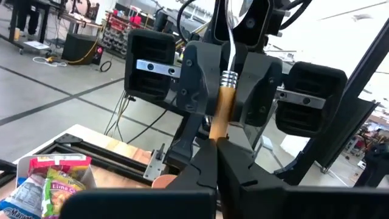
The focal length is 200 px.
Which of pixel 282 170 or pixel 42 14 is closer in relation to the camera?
pixel 282 170

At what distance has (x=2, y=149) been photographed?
1.59m

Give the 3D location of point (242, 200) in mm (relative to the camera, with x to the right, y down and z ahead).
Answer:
(14, 27, 60)

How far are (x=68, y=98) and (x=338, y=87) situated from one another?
323.7cm

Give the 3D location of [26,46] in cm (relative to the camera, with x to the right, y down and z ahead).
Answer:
(-317.6, -121.0, 364.2)

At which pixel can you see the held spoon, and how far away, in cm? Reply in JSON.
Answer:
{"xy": [220, 100], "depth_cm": 11.1}

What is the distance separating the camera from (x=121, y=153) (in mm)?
707

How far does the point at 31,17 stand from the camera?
377.5 cm

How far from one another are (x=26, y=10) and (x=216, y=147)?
518.3 cm

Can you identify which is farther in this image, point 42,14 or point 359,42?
point 42,14

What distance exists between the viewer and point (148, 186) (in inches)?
24.71

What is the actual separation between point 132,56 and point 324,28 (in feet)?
16.20

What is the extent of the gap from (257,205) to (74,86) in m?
3.75

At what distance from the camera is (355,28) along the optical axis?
3.52 metres

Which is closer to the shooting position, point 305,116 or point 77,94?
point 305,116

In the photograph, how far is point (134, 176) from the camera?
2.056ft

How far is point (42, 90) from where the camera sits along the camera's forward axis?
266.2 cm

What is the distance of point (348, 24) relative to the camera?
362.2 centimetres
